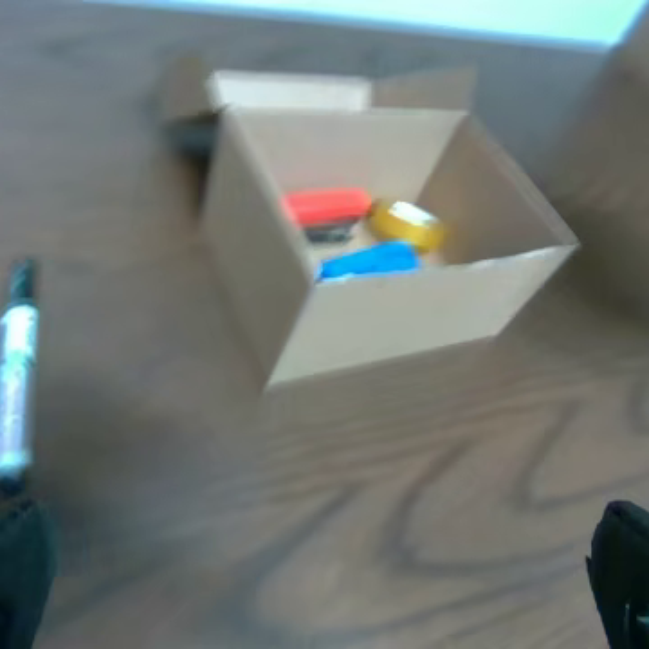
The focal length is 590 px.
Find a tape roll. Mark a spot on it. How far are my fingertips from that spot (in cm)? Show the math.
Where the fingertips would meet: pixel (312, 532), depth ≈ 9.5 cm
Tape roll: pixel (399, 222), depth ≈ 43.9 cm
Ahead = object depth - fingertip depth = 43.9 - 9.5 = 34.4 cm
Right of the fingertips ≈ 6.2 cm
Down from the fingertips ≈ -11.1 cm
Total distance = √(ahead² + right² + down²) = √(34.4² + 6.2² + (-11.1)²) = 36.7 cm
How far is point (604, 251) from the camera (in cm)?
56.4
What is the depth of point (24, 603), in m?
0.088
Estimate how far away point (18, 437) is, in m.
0.275
